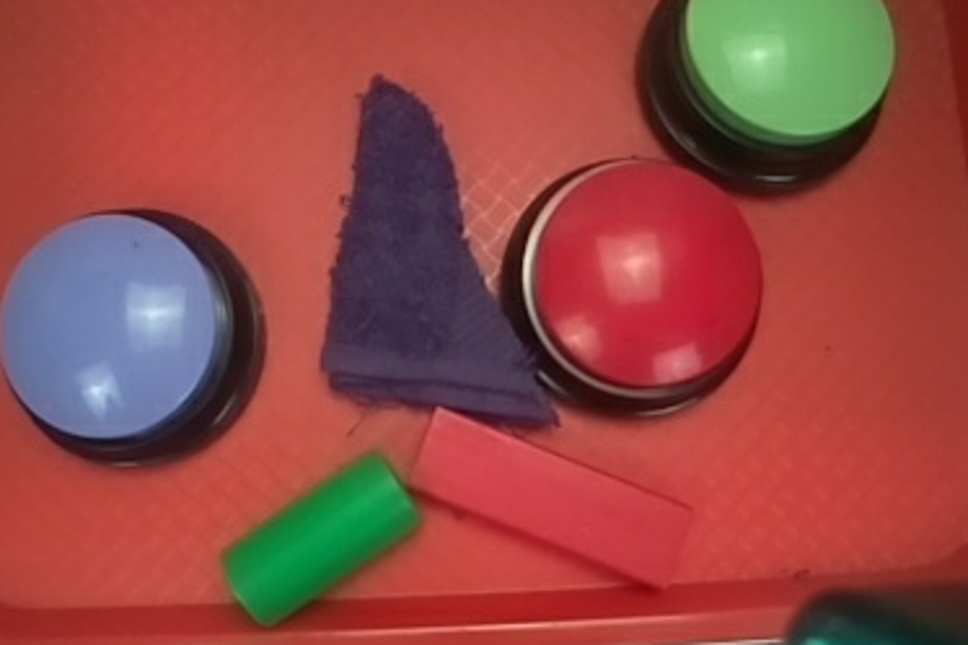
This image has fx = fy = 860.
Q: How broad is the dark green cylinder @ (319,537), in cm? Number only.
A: 2.9
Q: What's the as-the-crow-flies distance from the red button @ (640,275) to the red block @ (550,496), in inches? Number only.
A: 3.0
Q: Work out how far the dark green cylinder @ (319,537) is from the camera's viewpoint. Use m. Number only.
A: 0.269
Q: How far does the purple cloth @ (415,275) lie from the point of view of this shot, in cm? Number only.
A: 28.8
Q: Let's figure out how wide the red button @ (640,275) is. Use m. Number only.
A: 0.076
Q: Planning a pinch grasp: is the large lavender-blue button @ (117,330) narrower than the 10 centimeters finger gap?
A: Yes
